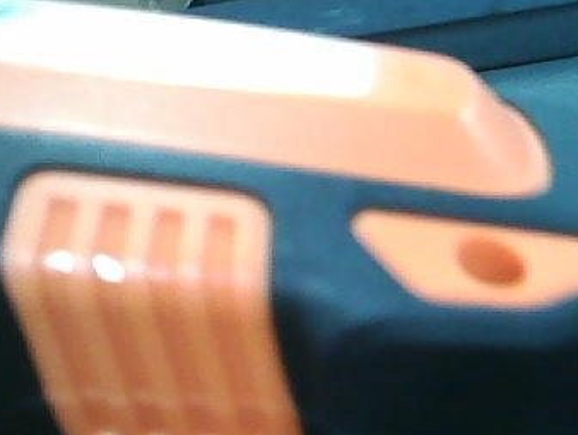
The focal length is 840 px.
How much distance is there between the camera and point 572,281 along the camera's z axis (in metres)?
0.062

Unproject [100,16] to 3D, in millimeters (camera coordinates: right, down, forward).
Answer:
(-20, -22, 95)

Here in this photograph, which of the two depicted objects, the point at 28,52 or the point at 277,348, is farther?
the point at 28,52

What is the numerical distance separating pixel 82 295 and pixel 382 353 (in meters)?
0.022

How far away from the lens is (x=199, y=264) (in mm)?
64

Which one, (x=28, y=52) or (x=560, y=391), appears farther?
(x=28, y=52)

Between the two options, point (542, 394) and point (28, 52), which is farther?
point (28, 52)

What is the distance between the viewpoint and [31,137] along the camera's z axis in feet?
0.233

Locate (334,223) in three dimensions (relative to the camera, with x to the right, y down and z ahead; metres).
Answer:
(0.004, 0.000, 0.067)

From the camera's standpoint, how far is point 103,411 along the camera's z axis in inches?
2.67

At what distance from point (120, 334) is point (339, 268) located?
17mm

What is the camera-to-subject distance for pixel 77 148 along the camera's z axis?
70mm

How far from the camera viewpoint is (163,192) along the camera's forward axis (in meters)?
0.067

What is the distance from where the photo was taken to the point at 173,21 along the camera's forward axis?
0.308ft

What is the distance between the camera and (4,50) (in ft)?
0.274

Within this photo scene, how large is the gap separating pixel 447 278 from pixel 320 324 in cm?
1.0

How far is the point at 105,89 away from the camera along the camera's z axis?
0.077 m

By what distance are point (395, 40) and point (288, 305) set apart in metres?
0.590

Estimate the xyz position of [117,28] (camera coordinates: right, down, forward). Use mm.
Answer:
(-17, -20, 90)
